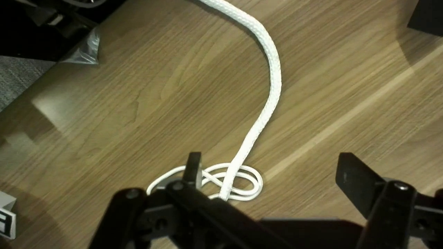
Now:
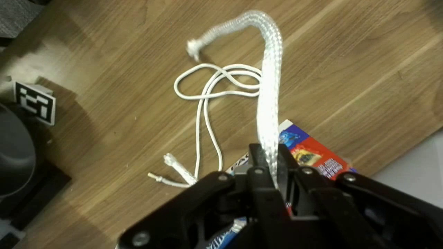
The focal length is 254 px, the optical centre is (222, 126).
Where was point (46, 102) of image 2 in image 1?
[4, 218]
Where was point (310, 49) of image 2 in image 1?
[339, 152]
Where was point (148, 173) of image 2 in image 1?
out of view
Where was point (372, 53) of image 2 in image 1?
[416, 157]
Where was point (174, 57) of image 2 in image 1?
[170, 159]
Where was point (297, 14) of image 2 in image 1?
[323, 112]
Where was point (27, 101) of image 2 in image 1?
out of view
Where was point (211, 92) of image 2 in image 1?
hidden
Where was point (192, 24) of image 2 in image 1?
[193, 123]
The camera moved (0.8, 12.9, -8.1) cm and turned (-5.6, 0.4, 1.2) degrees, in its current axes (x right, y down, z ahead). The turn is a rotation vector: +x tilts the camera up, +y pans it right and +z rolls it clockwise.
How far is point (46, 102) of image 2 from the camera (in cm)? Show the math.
Match in image 1: (4, 218)
Lens distortion: small
With the camera's turn undone = (4, 218) rotated by (5.6, -0.4, -1.2) degrees = (9, 196)
Parallax in y = 196 - 102 = 94 px
Pixels from centre = 196 - 126 = 70 px
Depth = (focal length · move down - pixels from centre · move ahead) / parallax = (254 · 12.9 - 70 · (-8.1)) / 94 = (3276.6 - (-567)) / 94 = 3843.6 / 94 = 40.9 cm
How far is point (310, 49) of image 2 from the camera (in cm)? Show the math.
Match in image 1: (339, 152)
Lens distortion: small
With the camera's turn undone = (339, 152) rotated by (5.6, -0.4, -1.2) degrees = (337, 125)
Parallax in y = 125 - 49 = 76 px
Pixels from centre = 125 - 126 = -1 px
Depth = (focal length · move down - pixels from centre · move ahead) / parallax = (254 · 12.9 - (-1) · (-8.1)) / 76 = (3276.6 - 8.1) / 76 = 3268.5 / 76 = 43.0 cm
